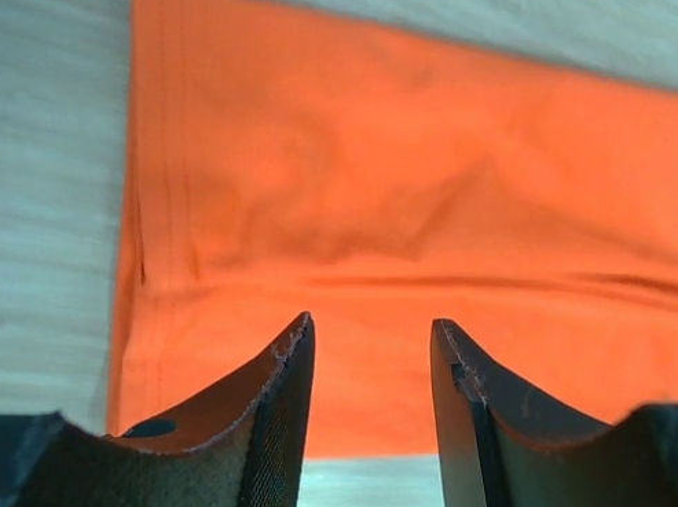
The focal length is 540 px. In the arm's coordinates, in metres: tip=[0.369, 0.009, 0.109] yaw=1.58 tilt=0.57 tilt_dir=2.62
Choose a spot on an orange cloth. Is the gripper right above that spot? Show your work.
Orange cloth: pixel (378, 179)
Going straight down, the gripper lands at: (310, 223)
Error right in the picture ~ 0.030 m
Error up in the picture ~ 0.018 m
Picture right, in the arm's axes = (cos(yaw), sin(yaw)) = (cos(1.58), sin(1.58)) = (-0.009, 1.000)
Picture up, in the arm's axes = (-sin(yaw), cos(yaw)) = (-1.000, -0.009)
Move = error right * picture right + error up * picture up = 0.030 * (-0.009, 1.000) + 0.018 * (-1.000, -0.009) = (-0.018, 0.030) m
Target = tip + move = (0.369, 0.009) + (-0.018, 0.030) = (0.351, 0.039) m
Length of the move = sqrt((-0.018)**2 + 0.030**2) = 0.035 m
Lined up (within 0.02 m)? 0.035 >= 0.02, so no
